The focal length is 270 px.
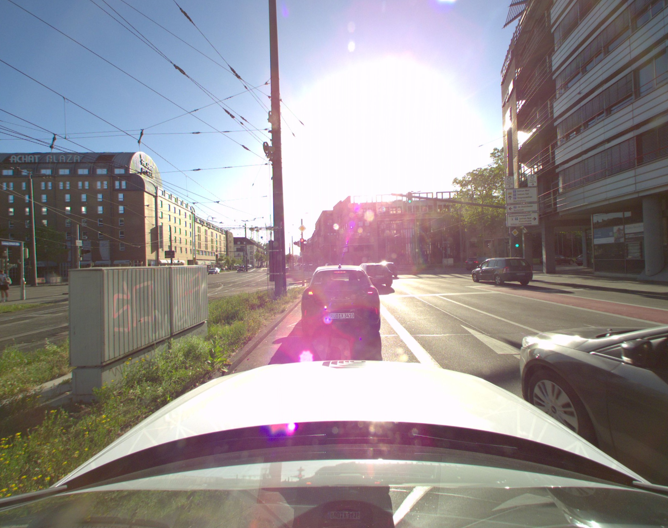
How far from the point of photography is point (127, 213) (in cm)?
6045

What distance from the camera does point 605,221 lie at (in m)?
17.1

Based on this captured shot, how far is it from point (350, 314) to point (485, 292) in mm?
9181

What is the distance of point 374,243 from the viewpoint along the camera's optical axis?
74176mm

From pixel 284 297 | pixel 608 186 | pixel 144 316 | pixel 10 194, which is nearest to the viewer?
pixel 144 316

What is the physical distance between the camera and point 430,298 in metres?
10.6

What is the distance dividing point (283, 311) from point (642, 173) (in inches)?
708

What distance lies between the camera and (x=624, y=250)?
15.8 meters

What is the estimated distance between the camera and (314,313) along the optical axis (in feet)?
17.7

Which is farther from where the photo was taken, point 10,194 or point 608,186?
point 10,194

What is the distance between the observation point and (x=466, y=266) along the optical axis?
3360cm

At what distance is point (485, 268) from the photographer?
16.9 metres

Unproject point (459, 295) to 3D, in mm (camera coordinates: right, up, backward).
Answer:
(5344, -1326, -11172)

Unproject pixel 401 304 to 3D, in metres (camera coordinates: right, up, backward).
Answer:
(2.37, -1.39, -9.25)

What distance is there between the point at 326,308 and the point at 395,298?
5850 millimetres

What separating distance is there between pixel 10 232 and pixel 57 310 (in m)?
75.8

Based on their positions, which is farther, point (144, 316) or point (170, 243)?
point (170, 243)

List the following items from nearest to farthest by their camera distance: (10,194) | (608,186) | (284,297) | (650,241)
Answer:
(284,297) < (650,241) < (608,186) < (10,194)

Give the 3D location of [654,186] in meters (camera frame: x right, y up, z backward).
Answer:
(15.00, 3.56, -11.99)

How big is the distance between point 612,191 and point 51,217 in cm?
9007

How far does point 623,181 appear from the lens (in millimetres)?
13398

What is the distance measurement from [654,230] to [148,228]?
3040 inches

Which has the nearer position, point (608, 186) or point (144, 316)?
point (144, 316)
